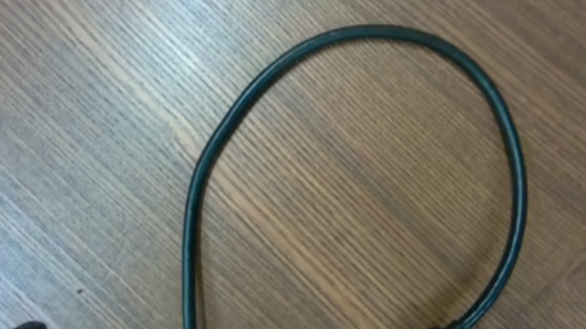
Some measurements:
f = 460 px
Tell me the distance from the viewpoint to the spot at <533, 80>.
around 7.9 in
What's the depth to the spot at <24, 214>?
around 8.0 in
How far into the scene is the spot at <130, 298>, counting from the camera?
around 7.8 in
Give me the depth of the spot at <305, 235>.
around 7.8 in
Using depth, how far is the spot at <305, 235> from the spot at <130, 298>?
around 3.2 in
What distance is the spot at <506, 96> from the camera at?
around 7.9 in
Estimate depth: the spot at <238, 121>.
around 8.0 in
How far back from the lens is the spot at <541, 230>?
around 7.7 in
